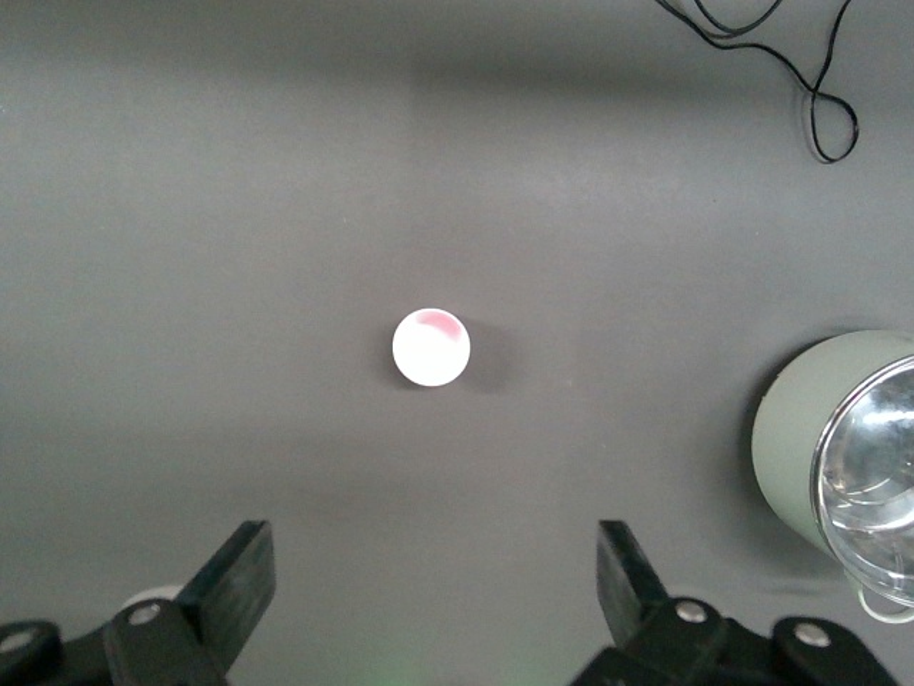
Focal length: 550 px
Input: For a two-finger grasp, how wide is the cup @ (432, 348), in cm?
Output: around 8.6 centimeters
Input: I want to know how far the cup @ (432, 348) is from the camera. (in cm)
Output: around 62.3 centimeters
